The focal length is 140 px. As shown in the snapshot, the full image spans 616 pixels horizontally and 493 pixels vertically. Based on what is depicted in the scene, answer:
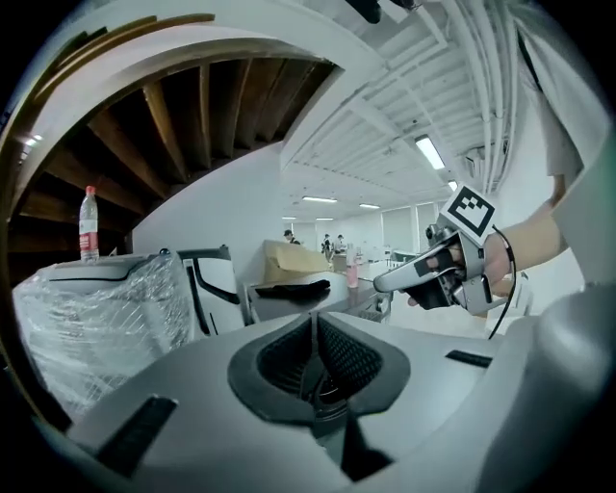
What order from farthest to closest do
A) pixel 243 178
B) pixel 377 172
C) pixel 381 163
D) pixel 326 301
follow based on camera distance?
pixel 377 172
pixel 381 163
pixel 243 178
pixel 326 301

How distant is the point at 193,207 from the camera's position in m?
1.278

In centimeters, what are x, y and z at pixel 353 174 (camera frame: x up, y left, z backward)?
(163.5, -104.3, -315.4)

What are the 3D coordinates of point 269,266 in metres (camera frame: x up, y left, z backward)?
(-0.228, 0.415, -1.461)

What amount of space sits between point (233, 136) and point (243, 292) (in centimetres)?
157.2

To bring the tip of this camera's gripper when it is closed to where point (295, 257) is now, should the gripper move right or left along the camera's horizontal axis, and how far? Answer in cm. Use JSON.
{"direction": "left", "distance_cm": 14.0}

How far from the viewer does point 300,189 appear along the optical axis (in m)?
3.889

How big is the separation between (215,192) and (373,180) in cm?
355.8

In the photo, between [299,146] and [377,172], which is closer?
[299,146]

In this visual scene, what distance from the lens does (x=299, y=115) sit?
52.23 inches

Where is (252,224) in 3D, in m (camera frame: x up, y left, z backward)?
(0.234, 0.682, -1.680)

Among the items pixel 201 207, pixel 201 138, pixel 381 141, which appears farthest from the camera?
pixel 381 141

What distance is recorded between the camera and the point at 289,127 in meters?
1.573

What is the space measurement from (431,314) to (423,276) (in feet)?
9.653

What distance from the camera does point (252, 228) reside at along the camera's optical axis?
168.1 cm

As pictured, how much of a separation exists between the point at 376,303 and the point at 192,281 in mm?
1189

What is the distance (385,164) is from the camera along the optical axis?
258.9 centimetres

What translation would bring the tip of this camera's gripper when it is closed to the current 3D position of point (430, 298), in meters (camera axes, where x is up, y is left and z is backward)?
(-0.030, -0.175, -0.065)

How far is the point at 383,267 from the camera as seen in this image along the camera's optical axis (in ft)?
12.066

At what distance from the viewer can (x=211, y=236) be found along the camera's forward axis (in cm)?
141.0

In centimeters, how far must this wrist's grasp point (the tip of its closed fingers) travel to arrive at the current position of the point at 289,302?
50.5

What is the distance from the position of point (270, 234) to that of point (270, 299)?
4.303ft

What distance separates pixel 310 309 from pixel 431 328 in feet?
7.848

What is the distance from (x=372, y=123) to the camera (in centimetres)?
134.9

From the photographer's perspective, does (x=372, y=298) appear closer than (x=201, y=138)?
Yes

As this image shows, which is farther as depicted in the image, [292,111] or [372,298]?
[292,111]

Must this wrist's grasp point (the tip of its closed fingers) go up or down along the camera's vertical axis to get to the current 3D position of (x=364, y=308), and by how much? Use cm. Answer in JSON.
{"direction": "down", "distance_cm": 20.0}
